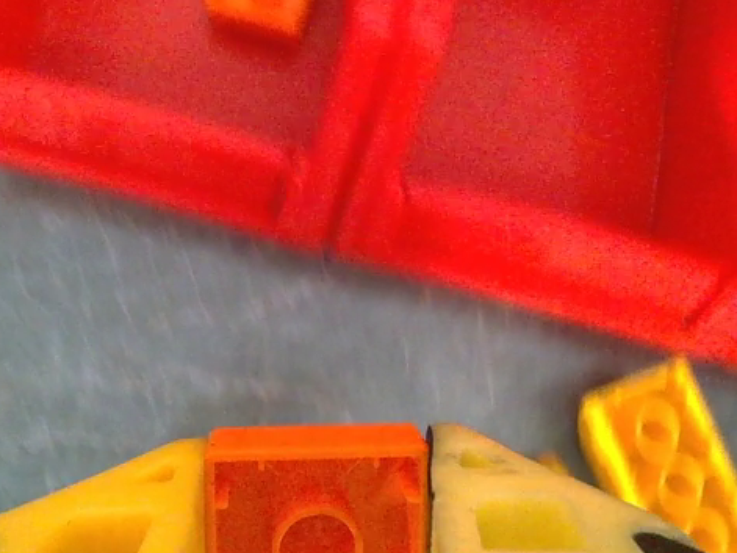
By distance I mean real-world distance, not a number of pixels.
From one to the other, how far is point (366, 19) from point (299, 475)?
0.316ft

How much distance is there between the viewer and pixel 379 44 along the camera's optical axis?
13.3cm

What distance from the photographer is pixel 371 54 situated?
134 mm

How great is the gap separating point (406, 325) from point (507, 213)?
5.5 centimetres

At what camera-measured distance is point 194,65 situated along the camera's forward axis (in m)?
0.20

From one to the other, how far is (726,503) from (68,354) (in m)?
0.20

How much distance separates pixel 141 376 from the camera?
7.28 inches

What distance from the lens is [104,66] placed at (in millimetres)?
193

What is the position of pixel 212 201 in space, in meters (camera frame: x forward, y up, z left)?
(0.164, 0.020, 0.043)

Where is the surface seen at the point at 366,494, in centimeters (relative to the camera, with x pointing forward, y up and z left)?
(8.1, -2.8, 0.0)

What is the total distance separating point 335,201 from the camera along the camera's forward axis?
15.9 cm

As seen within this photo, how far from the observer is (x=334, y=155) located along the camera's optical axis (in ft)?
0.49

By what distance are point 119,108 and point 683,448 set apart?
0.19 meters

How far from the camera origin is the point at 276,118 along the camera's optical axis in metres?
0.20

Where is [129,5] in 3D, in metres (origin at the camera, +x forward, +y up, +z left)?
(0.198, 0.092, 0.081)

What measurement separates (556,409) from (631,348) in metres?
0.03

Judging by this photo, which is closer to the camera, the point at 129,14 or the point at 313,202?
the point at 313,202

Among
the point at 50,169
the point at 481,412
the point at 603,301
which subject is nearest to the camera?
the point at 50,169

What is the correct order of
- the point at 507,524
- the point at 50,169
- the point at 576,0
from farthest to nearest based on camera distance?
1. the point at 576,0
2. the point at 50,169
3. the point at 507,524

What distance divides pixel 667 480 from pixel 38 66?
0.23 meters

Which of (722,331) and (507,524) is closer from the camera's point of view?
(507,524)

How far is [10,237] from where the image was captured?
183mm
